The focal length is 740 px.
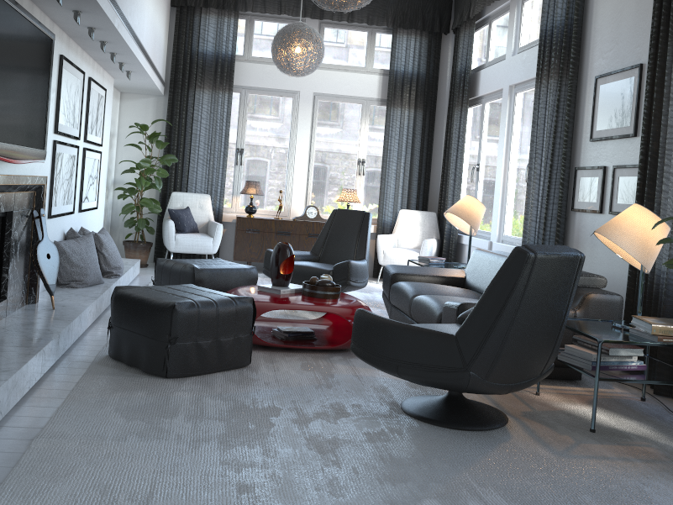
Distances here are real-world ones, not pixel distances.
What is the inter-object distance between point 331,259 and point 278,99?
9.26ft

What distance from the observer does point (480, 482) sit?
2.66 meters

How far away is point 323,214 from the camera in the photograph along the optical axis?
865 cm

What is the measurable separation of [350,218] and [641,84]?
259 centimetres

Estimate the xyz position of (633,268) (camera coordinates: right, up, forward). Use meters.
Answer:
(1.76, -0.09, 4.53)

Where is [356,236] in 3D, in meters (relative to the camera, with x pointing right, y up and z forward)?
(0.17, 0.14, 6.34)

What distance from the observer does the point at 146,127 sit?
24.9ft

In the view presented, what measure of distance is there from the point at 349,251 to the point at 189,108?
2999 millimetres

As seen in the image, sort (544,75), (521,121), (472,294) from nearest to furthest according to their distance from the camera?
(472,294) → (544,75) → (521,121)

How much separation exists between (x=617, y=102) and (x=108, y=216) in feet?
17.9

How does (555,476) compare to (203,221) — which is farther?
(203,221)

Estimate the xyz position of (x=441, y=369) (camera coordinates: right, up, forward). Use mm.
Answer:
(421, -468, 3063)

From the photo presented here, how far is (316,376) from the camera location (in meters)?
3.89

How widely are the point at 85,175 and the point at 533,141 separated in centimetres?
366

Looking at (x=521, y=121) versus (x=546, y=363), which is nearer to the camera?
(x=546, y=363)

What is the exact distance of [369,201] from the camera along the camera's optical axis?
8737 mm

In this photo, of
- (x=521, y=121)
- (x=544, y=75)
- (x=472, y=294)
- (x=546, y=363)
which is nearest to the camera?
(x=546, y=363)

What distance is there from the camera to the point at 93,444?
2.64 m

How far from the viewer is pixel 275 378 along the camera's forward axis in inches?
149

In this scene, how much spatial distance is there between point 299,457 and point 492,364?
87 centimetres

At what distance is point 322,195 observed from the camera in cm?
864

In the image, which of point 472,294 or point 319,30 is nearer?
point 472,294

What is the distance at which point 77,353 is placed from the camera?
395 cm
